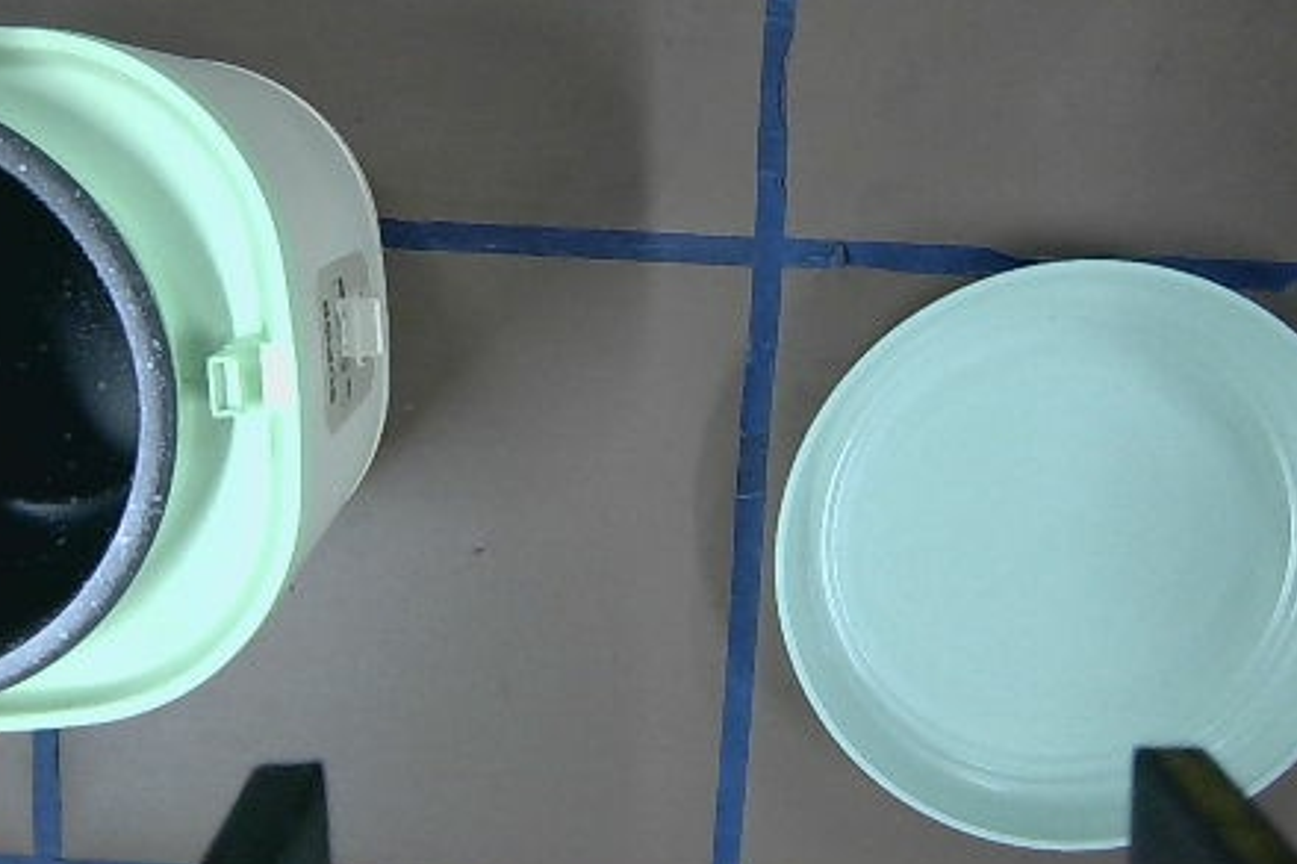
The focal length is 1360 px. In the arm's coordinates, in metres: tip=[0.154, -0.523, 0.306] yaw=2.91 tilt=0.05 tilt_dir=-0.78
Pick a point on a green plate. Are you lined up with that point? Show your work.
Green plate: at (1080, 535)
Going straight down, the gripper lands at: (692, 397)
Error right in the picture: about 0.133 m
Error up in the picture: about -0.048 m
Picture right, in the arm's axes = (cos(yaw), sin(yaw)) = (cos(2.91), sin(2.91)) = (-0.973, 0.230)
Picture up, in the arm's axes = (-sin(yaw), cos(yaw)) = (-0.230, -0.973)
Move = error right * picture right + error up * picture up = 0.133 * (-0.973, 0.230) + (-0.048) * (-0.230, -0.973) = (-0.118, 0.077) m
New position = tip + move = (0.154, -0.523) + (-0.118, 0.077) = (0.036, -0.446) m
Distance to move = sqrt((-0.118)^2 + 0.077^2) = 0.141 m
Lined up (within 0.02 m)? 0.141 >= 0.02, so no
